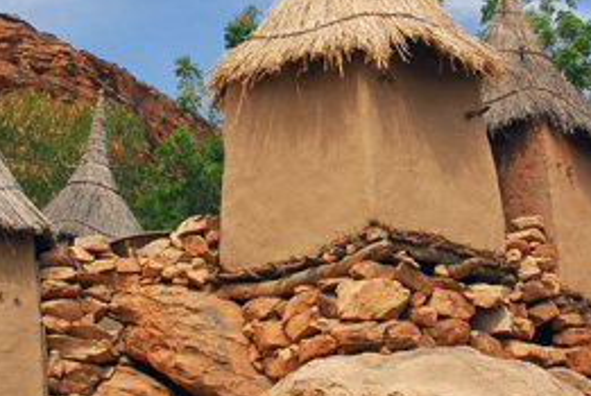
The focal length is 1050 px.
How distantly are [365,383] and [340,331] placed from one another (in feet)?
3.07

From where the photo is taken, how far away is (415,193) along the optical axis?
8.04 meters

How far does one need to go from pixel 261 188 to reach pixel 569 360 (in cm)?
278

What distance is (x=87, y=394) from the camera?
906 centimetres

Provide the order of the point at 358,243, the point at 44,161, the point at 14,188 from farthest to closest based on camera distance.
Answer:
the point at 44,161 → the point at 14,188 → the point at 358,243

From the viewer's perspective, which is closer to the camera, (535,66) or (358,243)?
(358,243)

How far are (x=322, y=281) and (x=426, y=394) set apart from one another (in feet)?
5.99

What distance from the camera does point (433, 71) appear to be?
338 inches

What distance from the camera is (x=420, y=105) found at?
840cm

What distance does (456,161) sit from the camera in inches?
333

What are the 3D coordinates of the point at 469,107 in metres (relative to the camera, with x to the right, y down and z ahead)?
(1.46, -0.76, 8.82)

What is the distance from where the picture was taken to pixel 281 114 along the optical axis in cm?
858

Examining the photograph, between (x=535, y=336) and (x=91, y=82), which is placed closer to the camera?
(x=535, y=336)

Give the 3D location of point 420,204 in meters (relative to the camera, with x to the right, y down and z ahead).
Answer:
(0.95, 0.05, 8.04)

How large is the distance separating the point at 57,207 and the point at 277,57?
8406mm

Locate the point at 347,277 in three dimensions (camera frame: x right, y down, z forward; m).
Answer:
(0.38, 0.58, 7.76)

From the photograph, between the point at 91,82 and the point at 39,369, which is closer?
the point at 39,369

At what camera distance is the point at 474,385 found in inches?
252

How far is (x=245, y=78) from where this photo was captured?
873 centimetres

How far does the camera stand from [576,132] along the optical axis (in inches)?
376

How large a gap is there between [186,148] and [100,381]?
10.4 metres

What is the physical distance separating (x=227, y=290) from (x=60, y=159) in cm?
1397

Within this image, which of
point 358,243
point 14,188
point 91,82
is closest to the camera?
point 358,243
